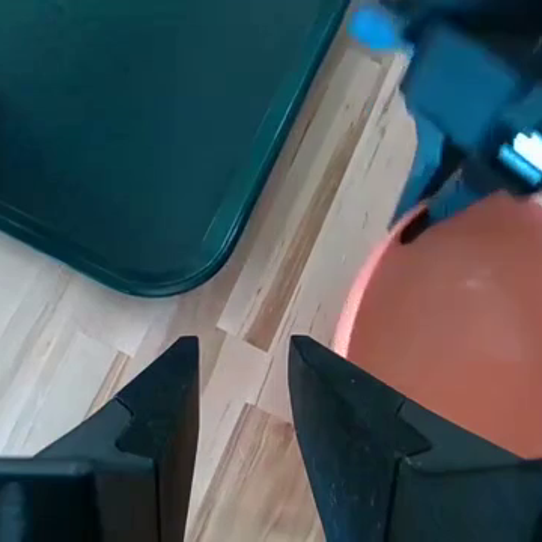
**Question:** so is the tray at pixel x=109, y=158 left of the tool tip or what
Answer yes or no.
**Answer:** Yes.

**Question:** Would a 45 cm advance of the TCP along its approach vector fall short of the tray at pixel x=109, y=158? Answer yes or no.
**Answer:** No.

